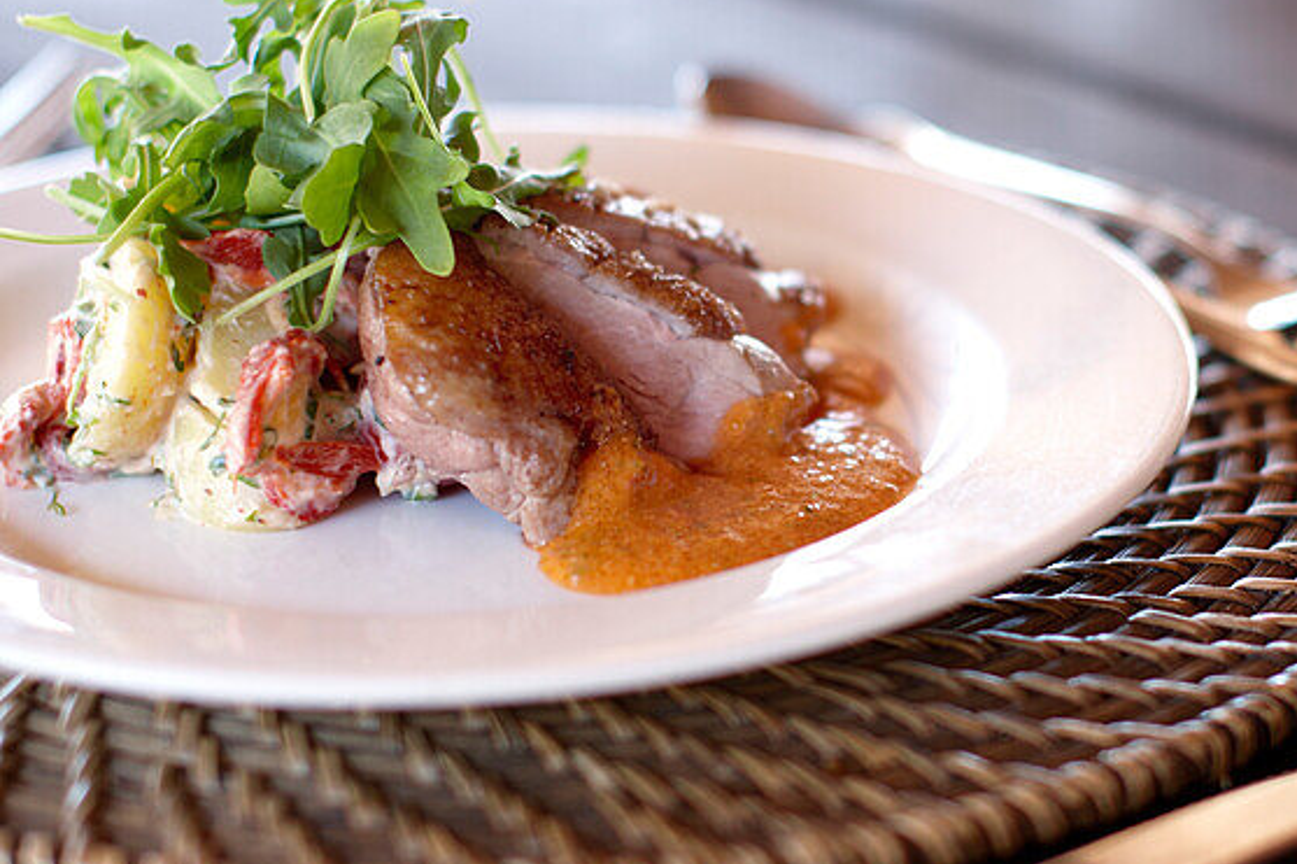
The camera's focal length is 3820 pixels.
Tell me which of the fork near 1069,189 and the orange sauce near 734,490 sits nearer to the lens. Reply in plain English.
In this photo, of the fork near 1069,189 and the orange sauce near 734,490, the one closer to the camera is the orange sauce.

